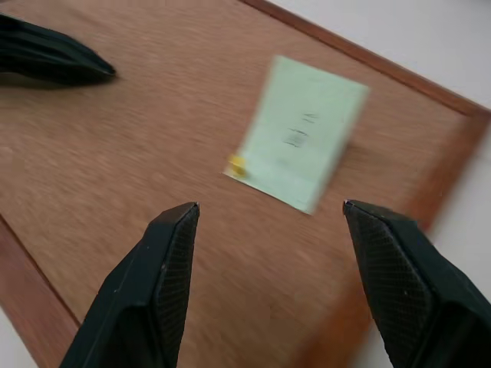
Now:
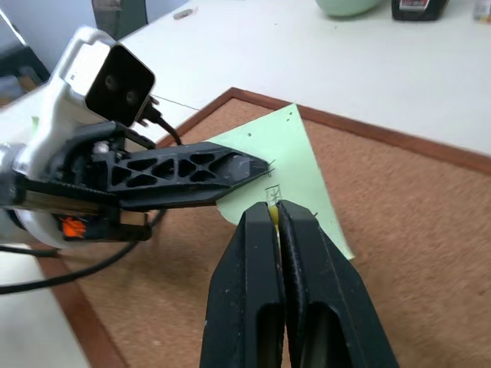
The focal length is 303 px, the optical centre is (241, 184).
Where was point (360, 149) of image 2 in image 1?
[271, 29]
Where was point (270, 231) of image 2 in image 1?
on the gripper
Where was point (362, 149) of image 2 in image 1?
[273, 29]
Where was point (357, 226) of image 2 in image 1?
[249, 85]
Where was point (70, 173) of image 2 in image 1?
out of view
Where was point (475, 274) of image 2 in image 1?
hidden
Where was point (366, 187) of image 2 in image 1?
[267, 58]
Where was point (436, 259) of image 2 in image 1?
hidden
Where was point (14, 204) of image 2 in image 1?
out of view
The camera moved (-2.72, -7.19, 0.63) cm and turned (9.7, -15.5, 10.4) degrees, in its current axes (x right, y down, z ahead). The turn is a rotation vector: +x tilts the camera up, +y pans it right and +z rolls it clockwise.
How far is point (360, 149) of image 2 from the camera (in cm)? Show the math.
Same point in image 1: (271, 29)
Lens distortion: small
Without the rotation = (271, 29) rotated by (-9.7, 15.5, -10.4) degrees = (328, 73)
Disparity in y = 73 - 149 = -76 px
Pixels from centre = 73 - 184 = -111 px
Depth = (focal length * move down - pixels from centre * move ahead) / disparity = (303 * (-7.19) - (-111) * 0.63) / (-76) = (-2178.57 - (-69.93)) / (-76) = -2108.64 / (-76) = 27.7 cm
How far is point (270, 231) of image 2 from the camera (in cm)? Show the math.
Same point in image 1: it moves with the camera, so can't triangulate
Depth ~ 7.5 cm
